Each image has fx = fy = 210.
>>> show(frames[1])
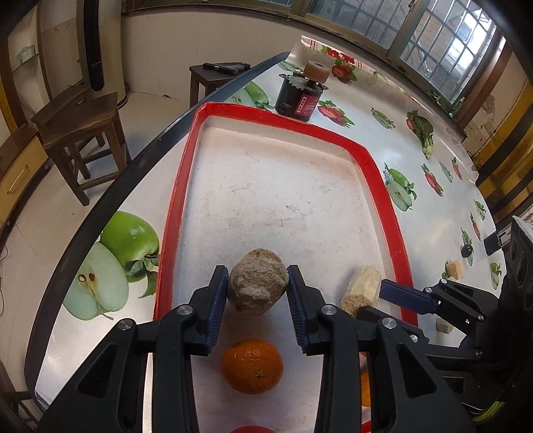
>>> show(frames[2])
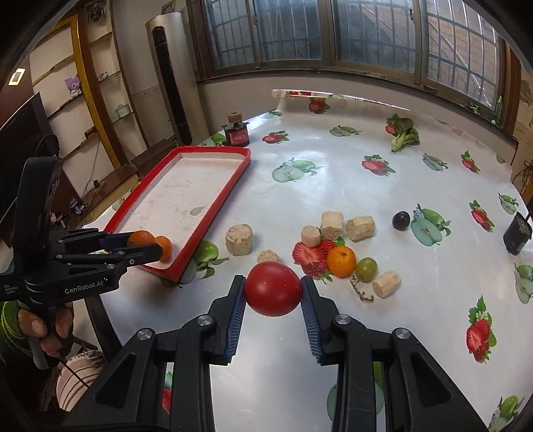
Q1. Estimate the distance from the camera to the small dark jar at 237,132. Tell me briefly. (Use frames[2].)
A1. Maybe 45.1 cm.

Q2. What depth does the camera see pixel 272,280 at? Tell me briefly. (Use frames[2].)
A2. Depth: 10.4 cm.

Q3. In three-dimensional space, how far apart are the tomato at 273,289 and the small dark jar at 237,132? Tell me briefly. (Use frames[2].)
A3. About 44.5 cm apart.

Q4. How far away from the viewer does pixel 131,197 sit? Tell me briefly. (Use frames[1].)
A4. I'd estimate 13.6 cm.

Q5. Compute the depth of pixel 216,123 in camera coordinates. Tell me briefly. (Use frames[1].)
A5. 19.4 cm from the camera.

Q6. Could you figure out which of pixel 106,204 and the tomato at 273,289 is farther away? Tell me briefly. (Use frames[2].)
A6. The farther one is pixel 106,204.

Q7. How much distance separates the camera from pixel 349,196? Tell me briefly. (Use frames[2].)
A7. Estimated at 31.6 cm.

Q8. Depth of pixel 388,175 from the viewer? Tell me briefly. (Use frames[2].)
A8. Maybe 34.7 cm.

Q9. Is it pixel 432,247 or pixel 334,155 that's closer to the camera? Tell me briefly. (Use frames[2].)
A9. That would be pixel 432,247.

